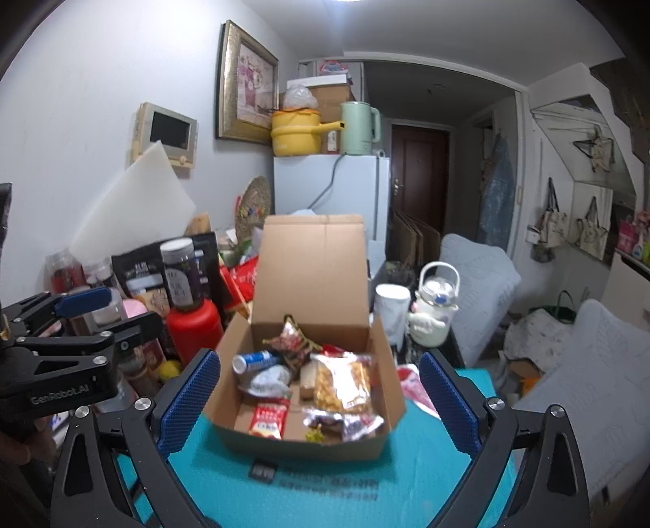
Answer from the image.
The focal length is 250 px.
the red sachet seen at (268, 418) / the teal mat seen at (427, 467) distance: 10.4in
sensor-to-red sachet seen at (268, 418) distance: 14.0in
nearest pick (the brown-gold wrapper seen at (291, 341), the white mug seen at (392, 309)): The brown-gold wrapper
camera range to the open cardboard box seen at (305, 445): 10.1in
the blue-white can seen at (254, 362) depth from viewpoint: 14.9in
farther one between the red bottle seen at (193, 329) and the white handled jug seen at (435, 309): The white handled jug
d(the blue-white can seen at (254, 362), the brown-gold wrapper seen at (291, 341)): 3.1in
